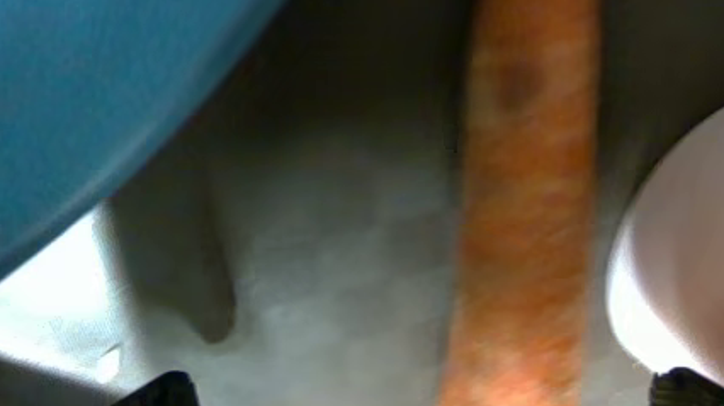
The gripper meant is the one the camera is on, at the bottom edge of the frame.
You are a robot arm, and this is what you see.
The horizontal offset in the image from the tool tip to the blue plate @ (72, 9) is 0.05 meters left.
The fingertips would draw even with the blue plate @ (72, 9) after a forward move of 0.01 meters.
